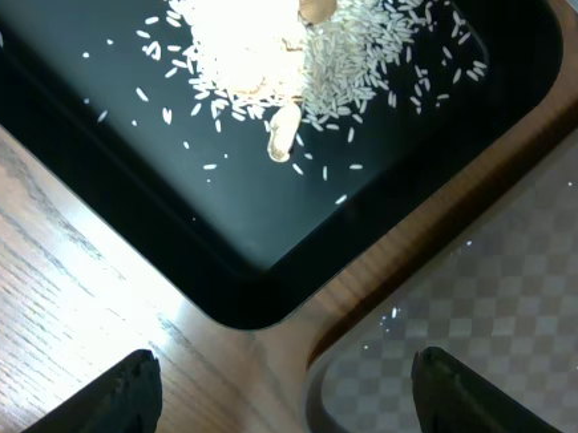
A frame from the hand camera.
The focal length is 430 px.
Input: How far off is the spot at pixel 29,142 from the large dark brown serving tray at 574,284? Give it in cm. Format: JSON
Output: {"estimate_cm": 27.9}
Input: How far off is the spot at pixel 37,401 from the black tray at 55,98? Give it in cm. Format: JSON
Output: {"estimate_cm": 17.5}
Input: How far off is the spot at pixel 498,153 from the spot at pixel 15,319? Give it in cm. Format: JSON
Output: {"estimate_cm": 27.2}
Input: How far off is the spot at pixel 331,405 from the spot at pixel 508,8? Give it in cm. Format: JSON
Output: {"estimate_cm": 22.3}
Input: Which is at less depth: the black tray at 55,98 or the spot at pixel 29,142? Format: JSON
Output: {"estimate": "spot at pixel 29,142"}
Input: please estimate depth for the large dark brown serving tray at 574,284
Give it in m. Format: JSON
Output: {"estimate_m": 0.240}
